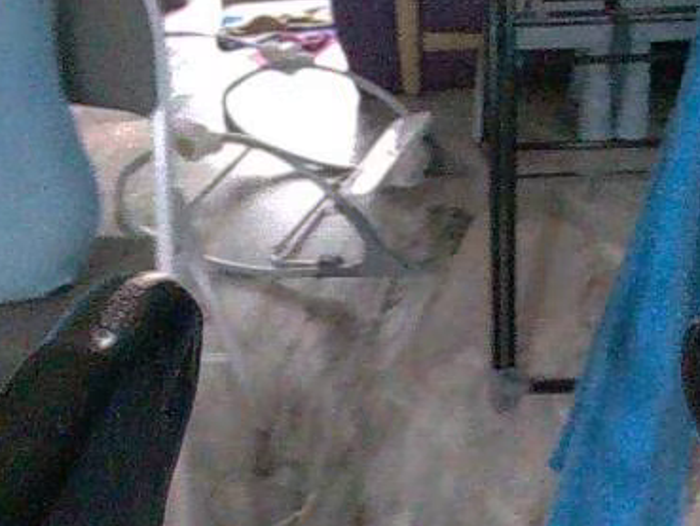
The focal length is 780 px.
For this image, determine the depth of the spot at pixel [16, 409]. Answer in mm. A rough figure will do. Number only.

70

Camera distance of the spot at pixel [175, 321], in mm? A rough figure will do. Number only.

93

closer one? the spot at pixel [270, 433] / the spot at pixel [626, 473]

spot at pixel [626, 473]

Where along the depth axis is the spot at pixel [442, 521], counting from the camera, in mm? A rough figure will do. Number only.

978

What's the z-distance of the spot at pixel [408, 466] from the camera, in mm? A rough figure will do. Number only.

1053

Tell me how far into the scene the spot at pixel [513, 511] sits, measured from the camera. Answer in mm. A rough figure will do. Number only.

979

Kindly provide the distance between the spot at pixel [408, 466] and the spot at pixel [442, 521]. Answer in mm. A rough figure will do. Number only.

99

